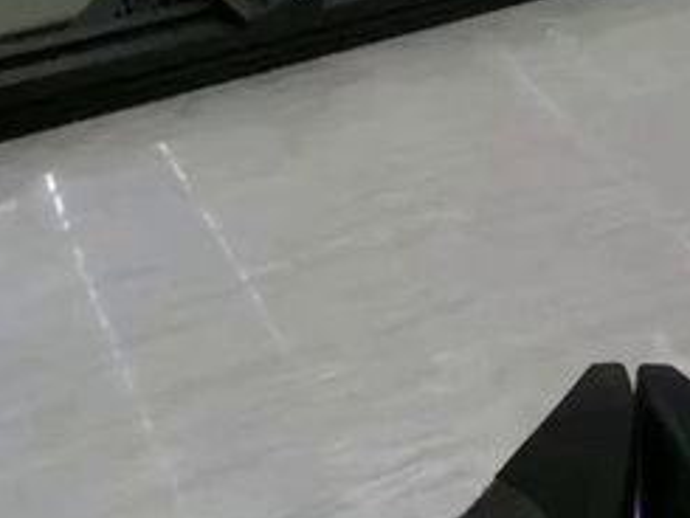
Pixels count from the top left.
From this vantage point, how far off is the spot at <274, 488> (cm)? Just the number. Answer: 21.0
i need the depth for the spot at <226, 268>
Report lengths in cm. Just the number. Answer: 25.4
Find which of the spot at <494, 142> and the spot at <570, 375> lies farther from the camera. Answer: spot at <494, 142>
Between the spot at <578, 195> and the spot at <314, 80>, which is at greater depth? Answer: spot at <314, 80>
